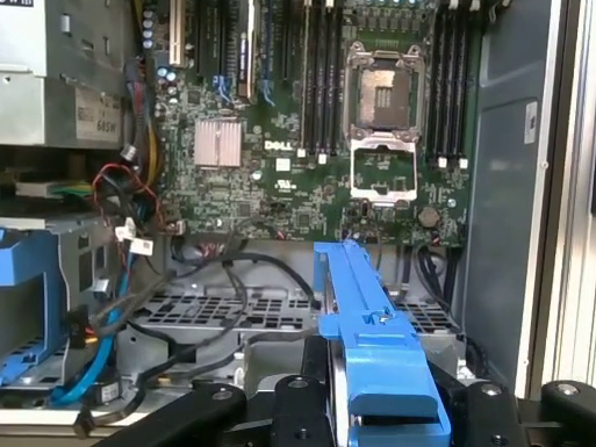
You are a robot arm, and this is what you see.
Operator: How far back from the lens is point (67,156)? Tell me briefly.
Robot: Roughly 437 millimetres.
Operator: Distance of point (134,2) relative to point (514,226)? Tell me briefly.
Robot: approx 392 millimetres
Operator: Any idea how far point (364,413) is from point (212,220)? Tell me briefly.
Robot: I'd say 385 millimetres.
